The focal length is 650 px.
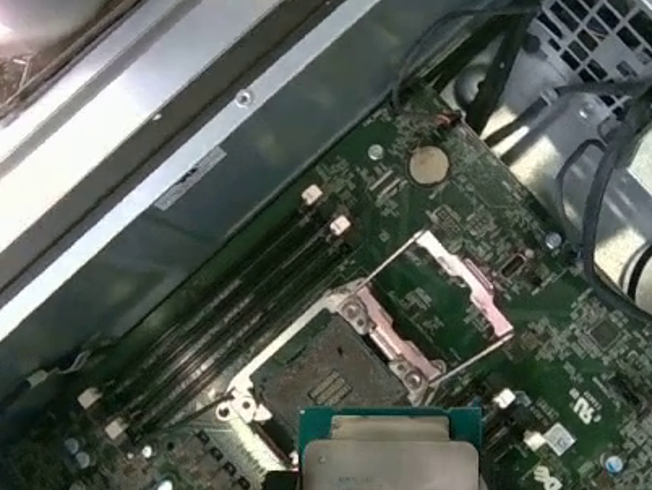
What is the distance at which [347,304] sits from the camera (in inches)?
12.55

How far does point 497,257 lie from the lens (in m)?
0.324

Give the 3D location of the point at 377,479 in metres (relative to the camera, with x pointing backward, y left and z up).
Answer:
(-0.155, -0.013, -0.057)

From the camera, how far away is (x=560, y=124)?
34.2 centimetres

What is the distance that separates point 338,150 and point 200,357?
12.7cm

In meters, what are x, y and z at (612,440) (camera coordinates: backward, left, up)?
(-0.313, -0.143, -0.098)

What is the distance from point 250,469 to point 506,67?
24.6 cm

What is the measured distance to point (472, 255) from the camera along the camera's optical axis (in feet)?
1.066

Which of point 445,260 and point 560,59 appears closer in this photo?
point 445,260

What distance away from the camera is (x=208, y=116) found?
18.5cm

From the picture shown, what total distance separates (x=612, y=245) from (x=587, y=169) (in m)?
0.043

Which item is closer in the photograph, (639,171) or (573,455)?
(639,171)

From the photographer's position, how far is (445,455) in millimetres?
155

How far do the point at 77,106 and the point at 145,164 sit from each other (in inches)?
8.30

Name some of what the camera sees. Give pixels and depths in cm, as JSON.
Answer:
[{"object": "green motherboard", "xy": [600, 388], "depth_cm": 31.5}]

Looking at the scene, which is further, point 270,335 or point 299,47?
point 270,335

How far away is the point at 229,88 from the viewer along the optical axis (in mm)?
185

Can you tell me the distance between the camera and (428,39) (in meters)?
0.313
